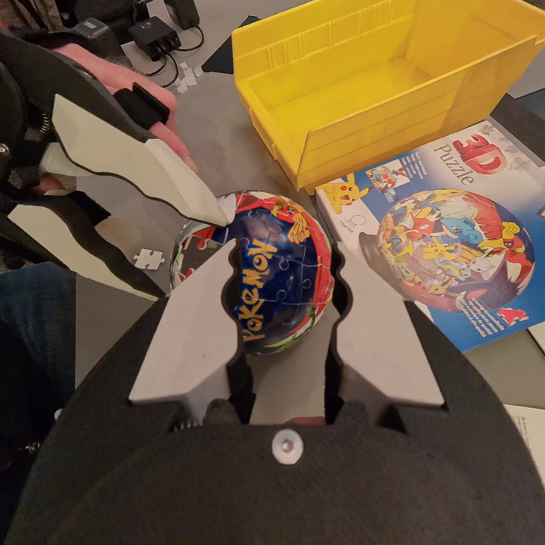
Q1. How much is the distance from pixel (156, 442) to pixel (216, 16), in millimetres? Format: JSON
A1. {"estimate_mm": 807}

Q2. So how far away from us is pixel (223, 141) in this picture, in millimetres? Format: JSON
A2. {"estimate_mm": 396}

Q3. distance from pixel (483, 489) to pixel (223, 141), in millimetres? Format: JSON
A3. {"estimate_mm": 439}

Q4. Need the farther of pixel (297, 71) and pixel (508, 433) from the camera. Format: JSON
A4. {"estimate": "pixel (297, 71)"}

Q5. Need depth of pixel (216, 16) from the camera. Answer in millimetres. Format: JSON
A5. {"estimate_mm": 577}

